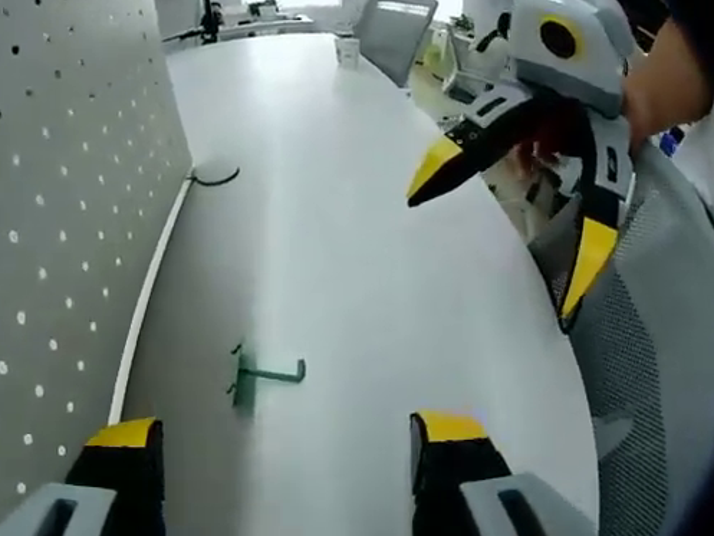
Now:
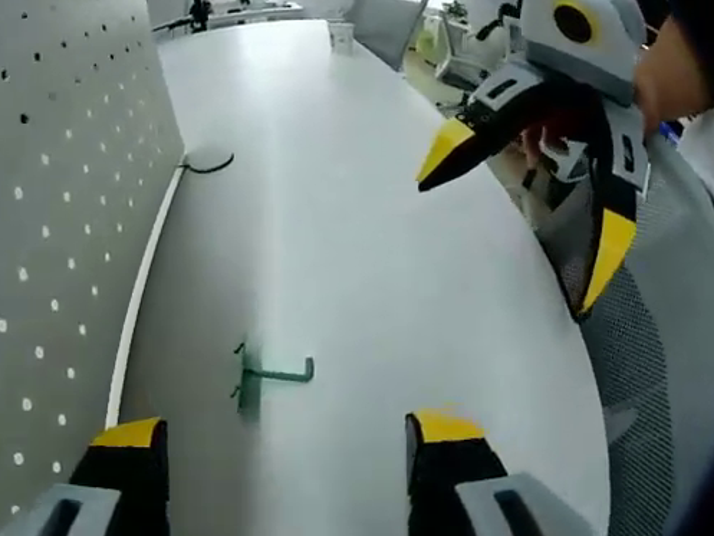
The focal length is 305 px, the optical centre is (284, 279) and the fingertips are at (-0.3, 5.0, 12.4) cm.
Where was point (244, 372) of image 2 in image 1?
[239, 371]
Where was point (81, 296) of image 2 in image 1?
[92, 296]
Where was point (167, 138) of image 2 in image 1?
[175, 152]
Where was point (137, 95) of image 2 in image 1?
[148, 110]
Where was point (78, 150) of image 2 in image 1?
[93, 162]
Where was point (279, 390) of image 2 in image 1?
[273, 389]
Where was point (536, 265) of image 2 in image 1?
[528, 277]
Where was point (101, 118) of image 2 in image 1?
[114, 132]
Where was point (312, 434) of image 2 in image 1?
[303, 431]
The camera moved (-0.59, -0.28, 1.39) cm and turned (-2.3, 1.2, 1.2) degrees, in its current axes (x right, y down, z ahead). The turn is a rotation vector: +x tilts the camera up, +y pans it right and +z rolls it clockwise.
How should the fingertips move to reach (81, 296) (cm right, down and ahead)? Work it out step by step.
Match in image 1: (92, 296)
Lens distortion: too large to triangulate
Estimated depth ~ 14.2 cm
Right of the camera ~ -11.3 cm
Down from the camera ~ 1.0 cm
Offset = (right, down, depth) - fingertips = (-11.3, 1.0, 14.2) - (-0.3, 5.0, 12.4) = (-11.0, -4.0, 1.8) cm
Would the fingertips close on that exact spot? no
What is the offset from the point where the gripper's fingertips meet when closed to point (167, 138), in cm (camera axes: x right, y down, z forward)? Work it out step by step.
Match in image 1: (175, 152)
Lens distortion: too large to triangulate
Estimated depth ~ 26.3 cm
Right of the camera ~ -11.6 cm
Down from the camera ~ -13.9 cm
Offset = (right, down, depth) - fingertips = (-11.6, -13.9, 26.3) - (-0.3, 5.0, 12.4) = (-11.3, -18.9, 13.9) cm
Would the fingertips close on that exact spot? no
